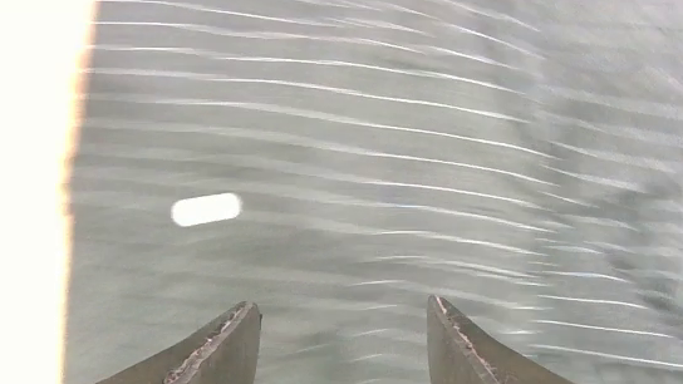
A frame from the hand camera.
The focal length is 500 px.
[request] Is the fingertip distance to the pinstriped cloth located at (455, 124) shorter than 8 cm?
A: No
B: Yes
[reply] A
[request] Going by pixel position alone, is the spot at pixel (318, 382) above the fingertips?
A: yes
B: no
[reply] B
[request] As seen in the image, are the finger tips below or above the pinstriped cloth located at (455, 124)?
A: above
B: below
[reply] B
